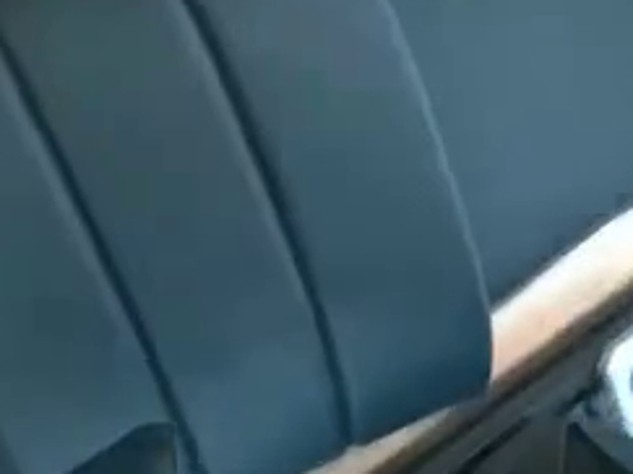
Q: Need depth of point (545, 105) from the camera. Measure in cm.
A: 19.4
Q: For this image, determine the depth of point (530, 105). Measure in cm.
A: 19.2
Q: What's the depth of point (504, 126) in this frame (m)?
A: 0.189
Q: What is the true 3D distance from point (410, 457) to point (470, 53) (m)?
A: 0.095
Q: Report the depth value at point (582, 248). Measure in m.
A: 0.228
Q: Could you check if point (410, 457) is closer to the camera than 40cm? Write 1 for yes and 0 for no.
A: 1
